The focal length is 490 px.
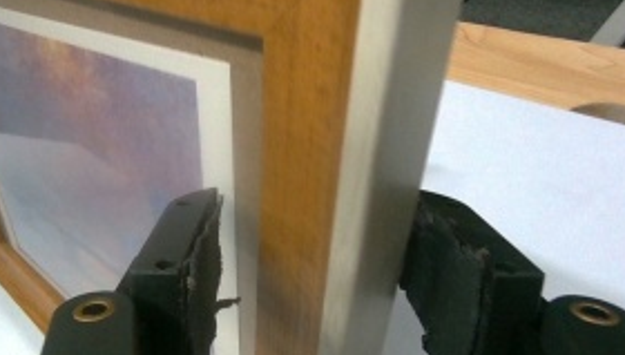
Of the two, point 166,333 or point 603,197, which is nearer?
point 166,333

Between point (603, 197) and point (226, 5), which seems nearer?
point (226, 5)

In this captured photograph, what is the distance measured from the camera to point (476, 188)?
26.5 centimetres

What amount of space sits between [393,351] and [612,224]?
0.12m

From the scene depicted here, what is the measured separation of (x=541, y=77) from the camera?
0.35m

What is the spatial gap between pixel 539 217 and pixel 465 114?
0.282 ft

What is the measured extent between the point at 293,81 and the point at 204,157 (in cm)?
3.2

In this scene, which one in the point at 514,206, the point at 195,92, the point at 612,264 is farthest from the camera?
the point at 514,206

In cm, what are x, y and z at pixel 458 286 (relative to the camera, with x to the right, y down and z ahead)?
(2.3, 1.7, 7.9)

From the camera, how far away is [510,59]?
372 mm

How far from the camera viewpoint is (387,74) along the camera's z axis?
0.202 feet

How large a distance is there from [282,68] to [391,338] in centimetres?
17.0

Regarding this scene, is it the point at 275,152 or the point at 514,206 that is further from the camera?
the point at 514,206

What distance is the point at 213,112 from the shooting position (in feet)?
0.29

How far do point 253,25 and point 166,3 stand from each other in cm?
2.0

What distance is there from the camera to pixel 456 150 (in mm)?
287

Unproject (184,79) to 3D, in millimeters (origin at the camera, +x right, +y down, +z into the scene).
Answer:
(-24, -18, 89)

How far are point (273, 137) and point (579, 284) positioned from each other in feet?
0.64

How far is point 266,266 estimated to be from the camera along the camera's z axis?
8.9 cm

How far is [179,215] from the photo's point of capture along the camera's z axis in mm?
86

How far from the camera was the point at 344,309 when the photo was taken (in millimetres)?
81

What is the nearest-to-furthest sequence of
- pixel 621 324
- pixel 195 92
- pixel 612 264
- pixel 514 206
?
pixel 621 324 → pixel 195 92 → pixel 612 264 → pixel 514 206

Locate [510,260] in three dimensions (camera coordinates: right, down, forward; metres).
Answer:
(0.030, 0.013, 0.076)
